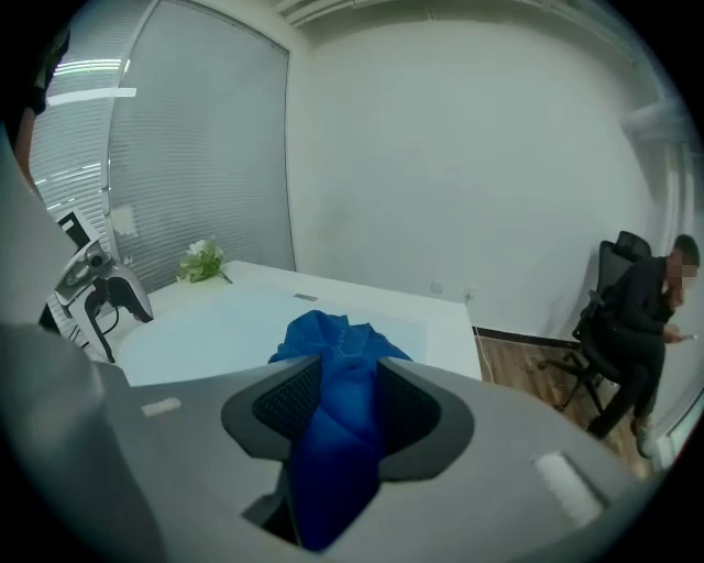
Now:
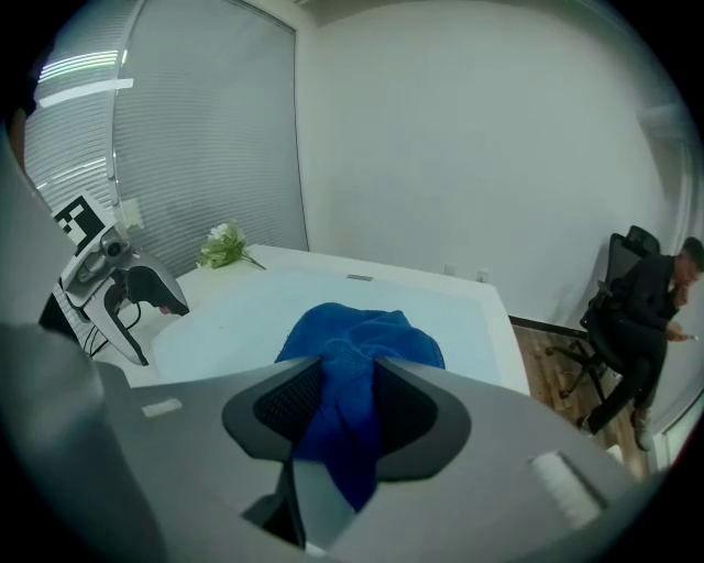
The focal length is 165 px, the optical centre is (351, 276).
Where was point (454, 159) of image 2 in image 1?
[438, 177]
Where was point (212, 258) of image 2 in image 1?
[191, 273]
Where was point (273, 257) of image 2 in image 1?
[247, 274]
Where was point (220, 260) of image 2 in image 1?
[197, 274]
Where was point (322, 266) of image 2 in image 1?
[289, 284]
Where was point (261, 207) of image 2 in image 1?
[247, 223]
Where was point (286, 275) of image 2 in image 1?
[252, 292]
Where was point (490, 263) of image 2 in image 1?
[476, 279]
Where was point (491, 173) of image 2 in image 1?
[474, 189]
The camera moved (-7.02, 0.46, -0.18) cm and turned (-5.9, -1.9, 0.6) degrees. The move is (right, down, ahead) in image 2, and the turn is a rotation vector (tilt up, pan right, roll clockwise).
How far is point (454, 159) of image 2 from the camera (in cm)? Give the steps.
Same point in image 1: (438, 177)
Lens distortion: too large to triangulate
Depth by eye ≈ 80.9 cm
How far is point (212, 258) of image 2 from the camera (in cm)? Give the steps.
Same point in image 1: (191, 273)
Lens distortion: too large to triangulate
Depth by eye ≈ 41.5 cm
